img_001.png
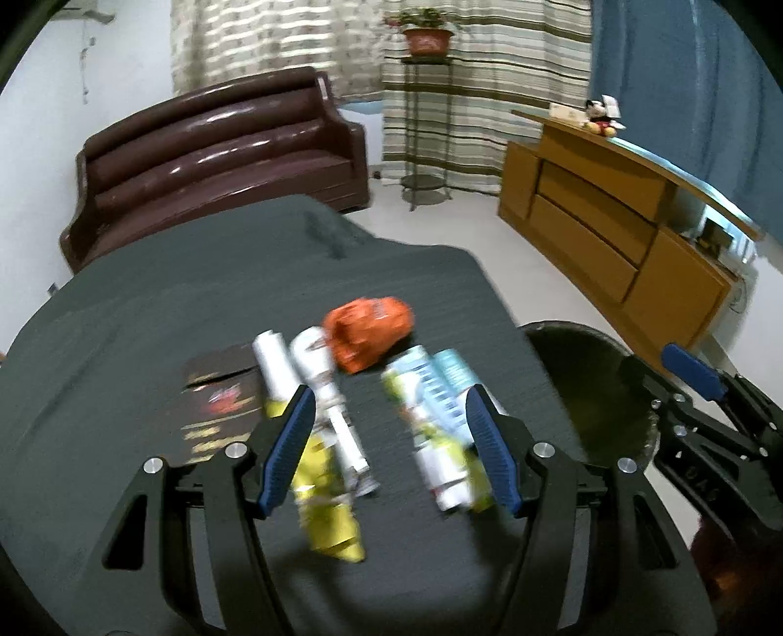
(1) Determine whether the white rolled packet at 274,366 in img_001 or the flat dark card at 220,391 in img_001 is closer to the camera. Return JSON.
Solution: {"answer": "flat dark card"}
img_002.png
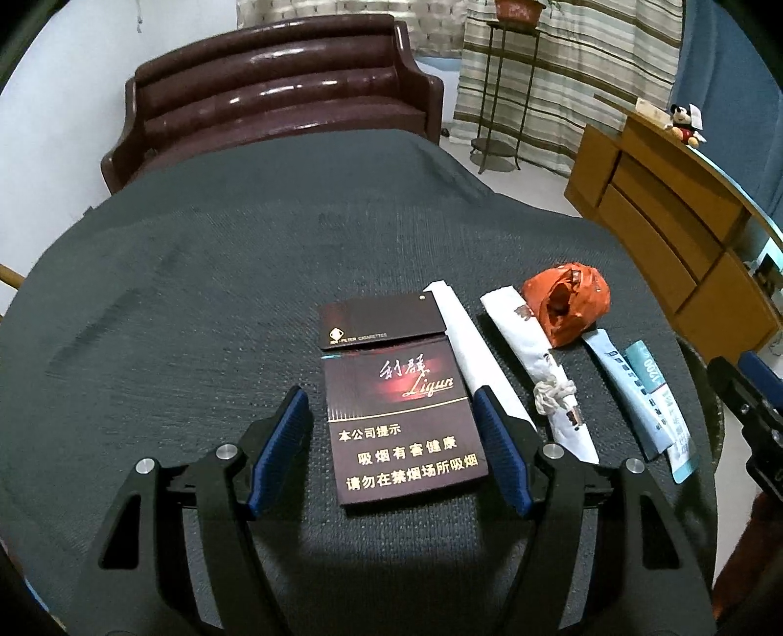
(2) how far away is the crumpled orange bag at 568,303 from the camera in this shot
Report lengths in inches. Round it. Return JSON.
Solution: {"answer_in": 5}
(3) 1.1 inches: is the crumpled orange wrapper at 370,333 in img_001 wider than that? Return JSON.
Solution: {"answer": true}
